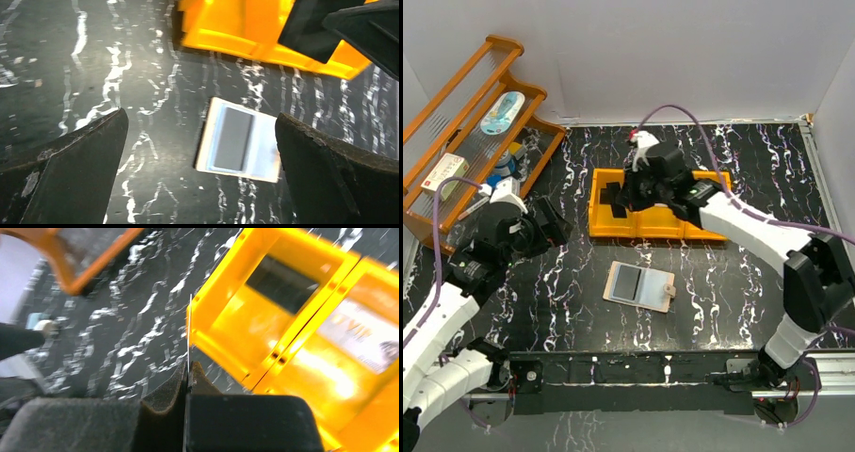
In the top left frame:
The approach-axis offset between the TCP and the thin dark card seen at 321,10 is 12 cm.
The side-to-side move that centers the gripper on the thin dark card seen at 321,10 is 11 cm to the right.
